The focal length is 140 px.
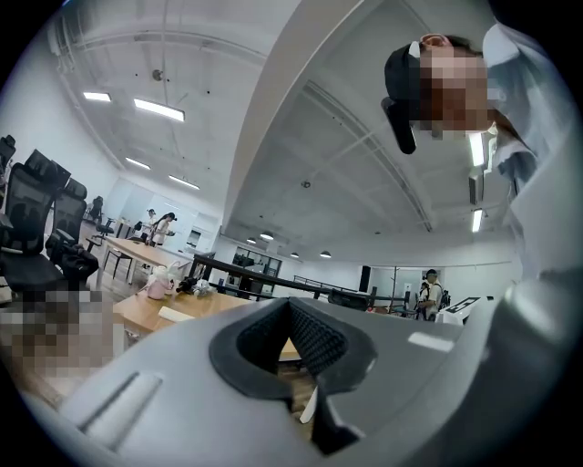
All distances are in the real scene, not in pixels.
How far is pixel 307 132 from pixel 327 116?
1.691 feet

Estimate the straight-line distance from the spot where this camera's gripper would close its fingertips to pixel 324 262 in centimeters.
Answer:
693.9

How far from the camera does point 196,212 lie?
15.550 feet

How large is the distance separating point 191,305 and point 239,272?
704 millimetres

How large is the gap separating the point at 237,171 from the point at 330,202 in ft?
10.722

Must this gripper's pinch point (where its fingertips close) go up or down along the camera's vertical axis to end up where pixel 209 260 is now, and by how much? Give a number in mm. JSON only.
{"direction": "down", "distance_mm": 243}

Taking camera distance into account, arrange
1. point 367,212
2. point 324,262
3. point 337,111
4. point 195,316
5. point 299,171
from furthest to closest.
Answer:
point 324,262 → point 367,212 → point 299,171 → point 337,111 → point 195,316

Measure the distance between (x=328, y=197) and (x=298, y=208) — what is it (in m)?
1.377

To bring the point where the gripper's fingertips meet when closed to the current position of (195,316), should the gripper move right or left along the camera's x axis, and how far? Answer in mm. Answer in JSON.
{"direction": "left", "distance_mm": 479}

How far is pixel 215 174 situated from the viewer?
4558mm

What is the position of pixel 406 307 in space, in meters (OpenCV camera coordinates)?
(3.760, 2.449, 3.174)

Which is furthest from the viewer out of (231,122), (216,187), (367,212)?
(216,187)

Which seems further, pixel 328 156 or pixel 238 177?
pixel 328 156

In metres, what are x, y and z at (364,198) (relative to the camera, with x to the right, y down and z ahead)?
(2.209, -0.922, 3.571)

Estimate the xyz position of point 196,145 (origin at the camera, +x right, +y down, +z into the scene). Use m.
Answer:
(-2.693, -2.509, 3.209)

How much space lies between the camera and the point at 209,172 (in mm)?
4529

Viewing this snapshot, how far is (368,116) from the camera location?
4.988ft

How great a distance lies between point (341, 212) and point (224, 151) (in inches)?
163.17

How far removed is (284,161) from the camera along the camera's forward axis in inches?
124.54

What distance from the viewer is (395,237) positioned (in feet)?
15.806

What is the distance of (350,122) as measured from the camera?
172.2cm

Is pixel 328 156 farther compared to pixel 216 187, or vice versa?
pixel 216 187

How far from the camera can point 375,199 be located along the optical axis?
3.439 m

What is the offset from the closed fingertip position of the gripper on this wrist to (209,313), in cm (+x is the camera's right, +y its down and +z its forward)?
(-46.2, 42.6, 54.6)

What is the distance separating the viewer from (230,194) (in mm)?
2466

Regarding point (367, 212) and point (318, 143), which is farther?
point (367, 212)

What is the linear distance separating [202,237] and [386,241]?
7641 mm
